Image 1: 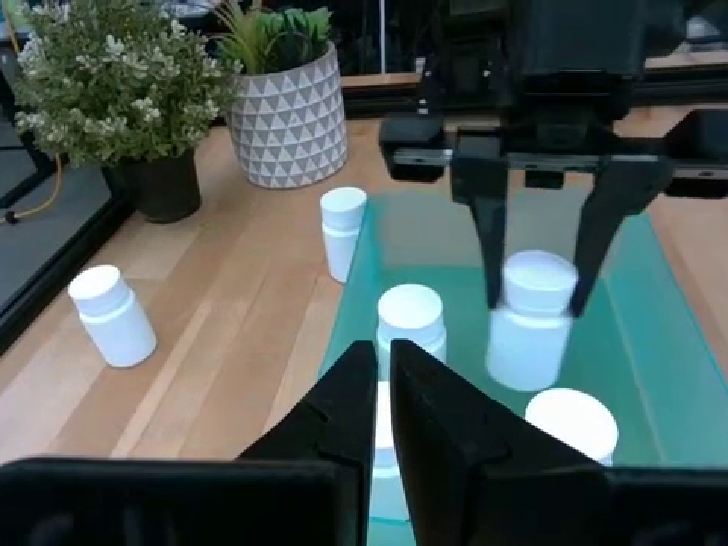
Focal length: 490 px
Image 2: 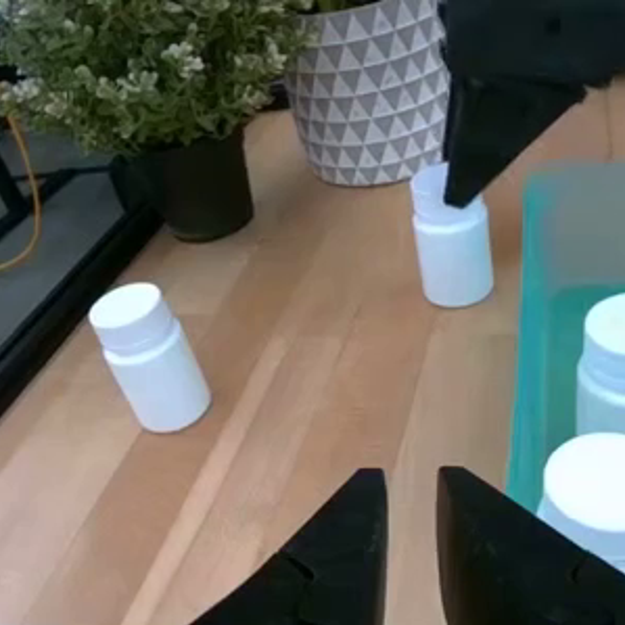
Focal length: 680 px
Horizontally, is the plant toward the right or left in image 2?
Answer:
Left.
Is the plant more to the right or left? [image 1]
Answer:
Left.
